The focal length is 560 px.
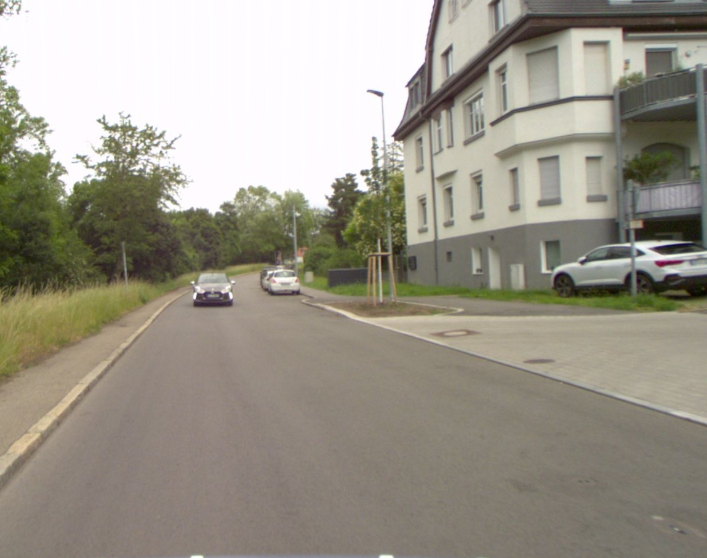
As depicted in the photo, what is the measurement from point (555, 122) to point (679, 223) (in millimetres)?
5421

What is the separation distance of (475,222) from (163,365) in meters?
19.1

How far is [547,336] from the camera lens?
40.6ft

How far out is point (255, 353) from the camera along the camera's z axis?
35.9 feet

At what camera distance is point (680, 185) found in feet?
66.4

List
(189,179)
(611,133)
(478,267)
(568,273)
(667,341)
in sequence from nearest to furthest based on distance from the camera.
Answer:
(667,341) < (568,273) < (611,133) < (478,267) < (189,179)

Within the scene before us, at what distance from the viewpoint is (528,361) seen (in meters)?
10.1

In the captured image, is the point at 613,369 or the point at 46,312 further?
the point at 46,312

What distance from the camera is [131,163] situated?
38.5 m

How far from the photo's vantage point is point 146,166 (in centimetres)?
3761

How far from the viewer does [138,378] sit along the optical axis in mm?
8229

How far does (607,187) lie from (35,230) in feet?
80.6

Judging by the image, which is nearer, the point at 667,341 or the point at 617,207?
the point at 667,341

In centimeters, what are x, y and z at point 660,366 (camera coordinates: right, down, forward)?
(401, 123, 933)

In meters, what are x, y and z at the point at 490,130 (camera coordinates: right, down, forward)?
(4.90, -5.91, 24.69)

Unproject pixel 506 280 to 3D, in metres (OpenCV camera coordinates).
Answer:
(5.29, 0.06, 23.77)

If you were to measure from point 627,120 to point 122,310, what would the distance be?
17873 mm

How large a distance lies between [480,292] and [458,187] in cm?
640

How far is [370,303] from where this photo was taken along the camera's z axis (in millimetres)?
22468

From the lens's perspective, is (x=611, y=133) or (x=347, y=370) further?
(x=611, y=133)

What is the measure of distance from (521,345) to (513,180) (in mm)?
12837

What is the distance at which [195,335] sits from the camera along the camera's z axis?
13933 mm

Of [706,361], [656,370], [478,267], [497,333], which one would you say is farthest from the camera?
[478,267]
